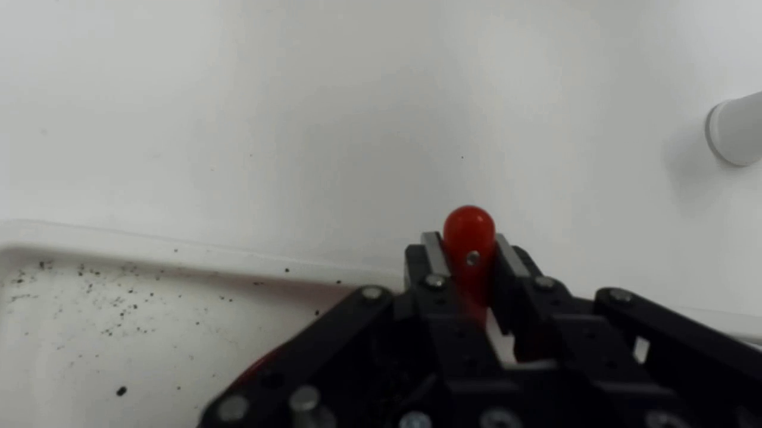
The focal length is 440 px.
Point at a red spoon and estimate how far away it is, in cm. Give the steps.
Pixel: (469, 229)
Edges: (466, 298), (471, 205)
Apparent span = sqrt((471 - 466)^2 + (298 - 205)^2) = 93 px
Real span: about 3.4 cm
Depth = focal length * real span / apparent span = 440 * 3.4 / 93 = 16.1 cm
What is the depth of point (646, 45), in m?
0.292
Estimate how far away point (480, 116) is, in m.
0.266
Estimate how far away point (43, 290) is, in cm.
21.0
